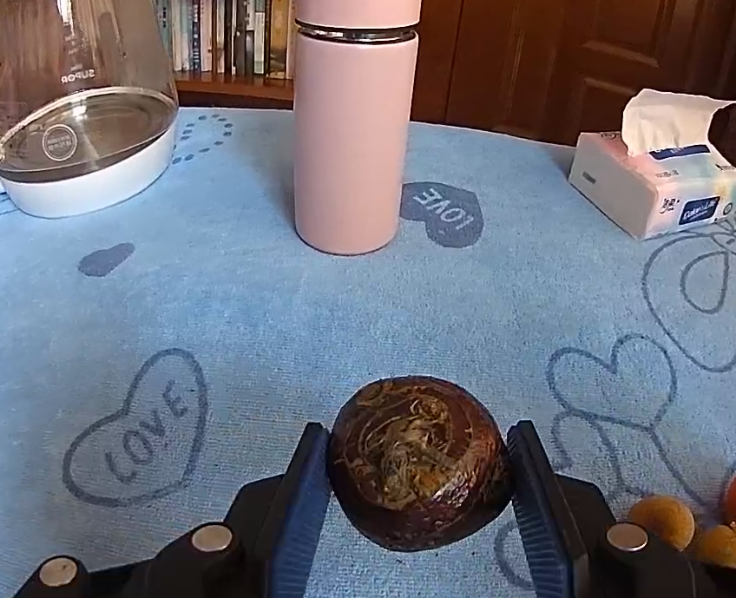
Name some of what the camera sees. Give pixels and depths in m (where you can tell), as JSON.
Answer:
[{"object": "tissue pack", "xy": [660, 179], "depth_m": 0.324}, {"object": "glass kettle", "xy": [68, 75]}, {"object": "blue cloth-covered table", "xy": [76, 352], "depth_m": 0.231}, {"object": "pink flask", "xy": [354, 109], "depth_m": 0.255}]

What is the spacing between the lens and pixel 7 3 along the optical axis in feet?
0.80

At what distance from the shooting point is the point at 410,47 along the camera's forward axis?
0.25m

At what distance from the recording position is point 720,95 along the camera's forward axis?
38.90 inches

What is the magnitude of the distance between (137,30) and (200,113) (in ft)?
0.45

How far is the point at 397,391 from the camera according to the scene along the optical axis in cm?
11.7

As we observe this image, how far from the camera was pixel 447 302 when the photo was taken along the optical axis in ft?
0.92

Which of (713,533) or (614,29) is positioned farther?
(614,29)

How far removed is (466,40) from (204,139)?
0.93m

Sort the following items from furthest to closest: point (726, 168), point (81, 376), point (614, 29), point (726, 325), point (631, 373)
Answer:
point (614, 29), point (726, 168), point (726, 325), point (631, 373), point (81, 376)

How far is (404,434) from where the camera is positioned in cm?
10.8

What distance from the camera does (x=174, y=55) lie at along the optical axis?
3.849ft

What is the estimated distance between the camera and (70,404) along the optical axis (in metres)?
0.21

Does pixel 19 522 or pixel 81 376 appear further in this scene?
pixel 81 376

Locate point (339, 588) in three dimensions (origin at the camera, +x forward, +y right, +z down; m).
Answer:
(0.164, -0.012, 0.099)

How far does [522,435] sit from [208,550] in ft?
0.23

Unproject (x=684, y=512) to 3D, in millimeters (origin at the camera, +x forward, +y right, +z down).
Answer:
(163, 117, 81)

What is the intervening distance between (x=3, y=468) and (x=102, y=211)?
0.20 metres
